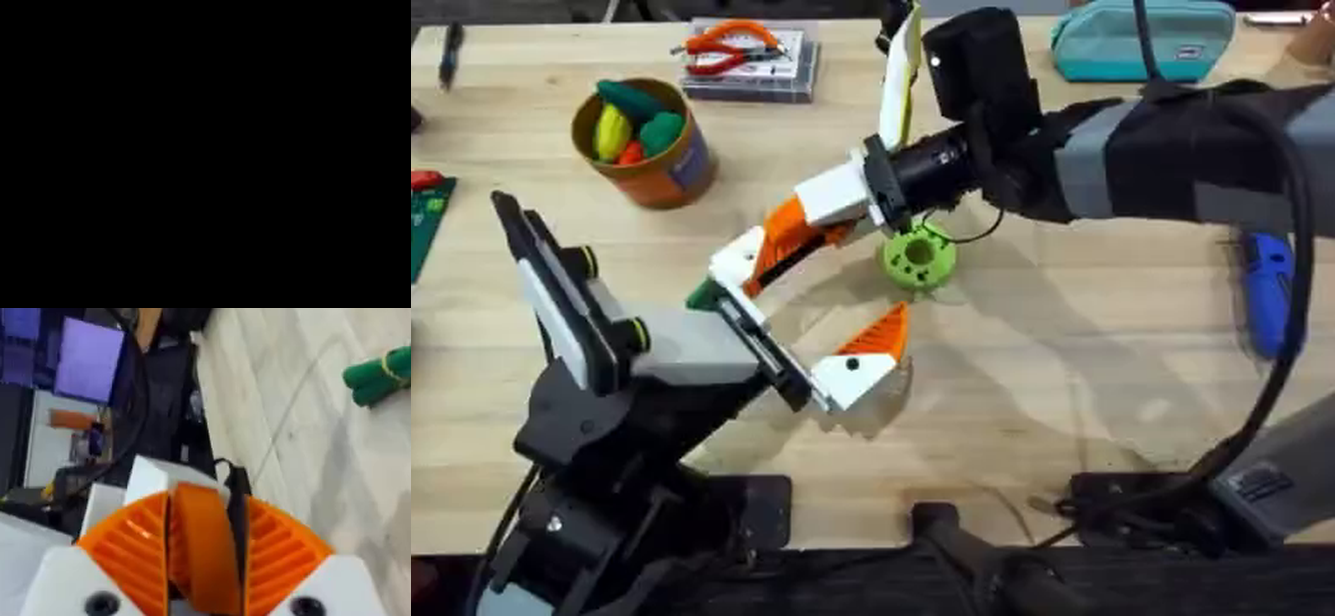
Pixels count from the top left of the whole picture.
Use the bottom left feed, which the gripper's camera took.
> Let me know the depth of point (29, 405). Use millimetres.
roughly 2381 millimetres
> Work out how far point (318, 420) is from the camera's viewpoint. Use millimetres.
roughly 393 millimetres
> I'd like the distance from the camera to point (11, 598). Use millimetres.
roughly 270 millimetres
